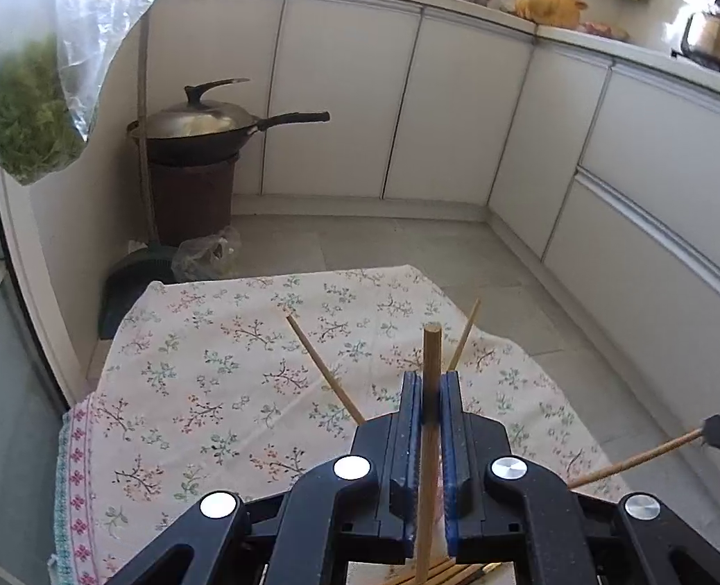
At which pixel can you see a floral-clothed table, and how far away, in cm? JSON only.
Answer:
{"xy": [212, 375], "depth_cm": 49.9}

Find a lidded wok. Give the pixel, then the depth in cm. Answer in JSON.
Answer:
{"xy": [205, 122], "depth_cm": 90.5}

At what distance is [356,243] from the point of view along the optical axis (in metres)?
1.352

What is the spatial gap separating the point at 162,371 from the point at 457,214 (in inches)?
50.38

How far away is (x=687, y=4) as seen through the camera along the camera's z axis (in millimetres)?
970

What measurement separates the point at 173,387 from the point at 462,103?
3.962 ft

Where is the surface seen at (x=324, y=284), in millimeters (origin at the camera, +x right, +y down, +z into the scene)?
(-56, -12, 669)

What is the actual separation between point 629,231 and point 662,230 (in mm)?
105

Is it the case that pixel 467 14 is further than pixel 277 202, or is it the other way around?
pixel 277 202

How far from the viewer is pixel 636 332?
868 mm

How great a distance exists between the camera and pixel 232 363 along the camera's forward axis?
0.516m

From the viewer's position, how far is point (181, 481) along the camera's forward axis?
38.1 centimetres

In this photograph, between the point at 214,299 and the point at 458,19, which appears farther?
the point at 458,19

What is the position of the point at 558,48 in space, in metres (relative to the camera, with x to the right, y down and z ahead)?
(0.581, -0.756, 1.052)

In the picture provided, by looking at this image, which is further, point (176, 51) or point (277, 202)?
point (277, 202)

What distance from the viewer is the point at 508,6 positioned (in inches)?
50.77

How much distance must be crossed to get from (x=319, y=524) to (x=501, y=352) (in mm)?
584

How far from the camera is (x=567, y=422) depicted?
497 millimetres

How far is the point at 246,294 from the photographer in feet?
2.048
